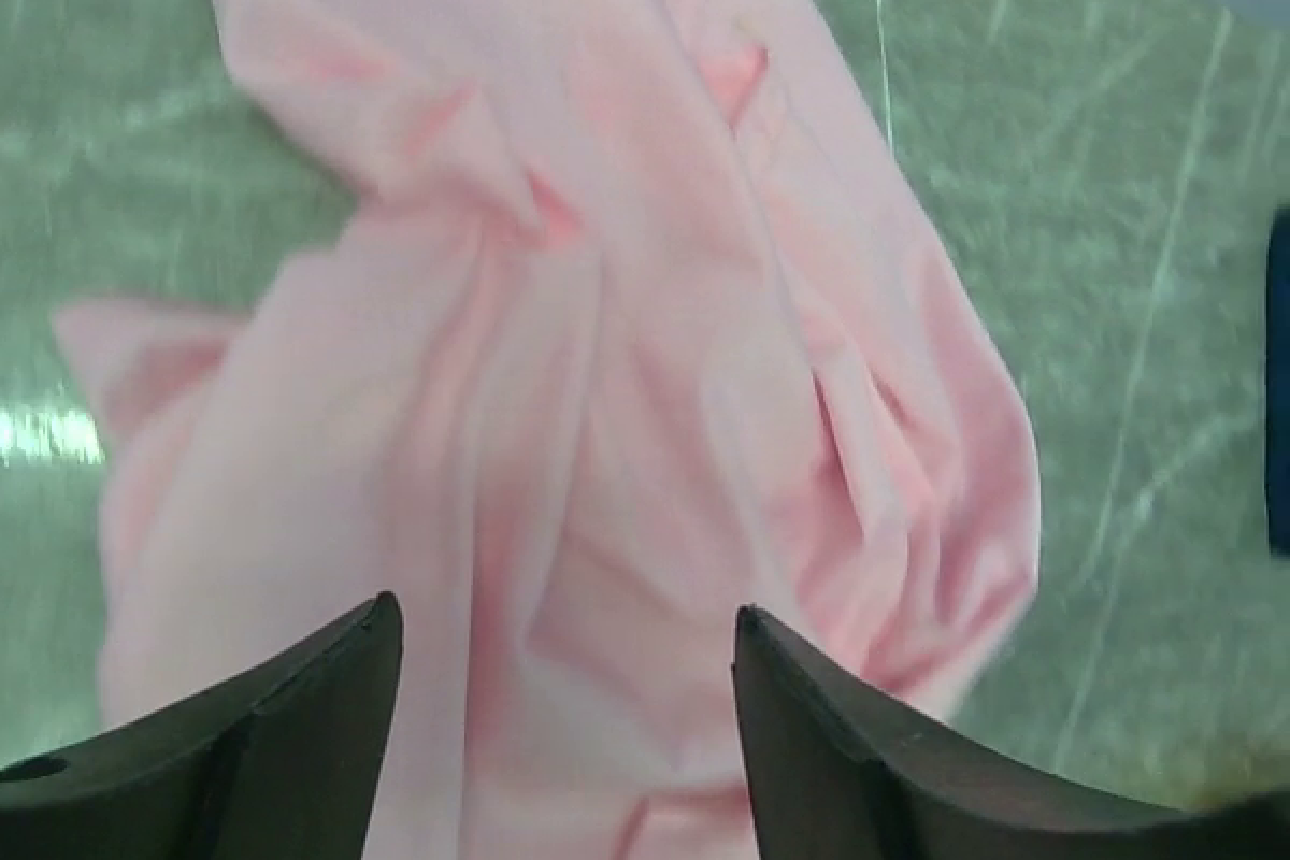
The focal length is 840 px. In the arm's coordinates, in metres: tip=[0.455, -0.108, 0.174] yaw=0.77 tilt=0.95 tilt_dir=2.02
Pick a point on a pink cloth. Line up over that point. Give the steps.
Pink cloth: at (633, 364)
Going straight down, the gripper lands at: (416, 573)
Gap right in the image ≈ 0.076 m
Gap up in the image ≈ 0.074 m
Image right, in the arm's axes = (cos(yaw), sin(yaw)) = (cos(0.77), sin(0.77)) = (0.718, 0.696)
Image up, in the arm's axes = (-sin(yaw), cos(yaw)) = (-0.696, 0.718)
Move = gap right × image right + gap up × image up = 0.076 × (0.718, 0.696) + 0.074 × (-0.696, 0.718) = (0.003, 0.106) m
Target = tip + move = (0.455, -0.108) + (0.003, 0.106) = (0.458, -0.002) m
Distance to move = √(0.003² + 0.106²) = 0.106 m
Already lined up (within 0.02 m)? 0.106 ≥ 0.02, so no
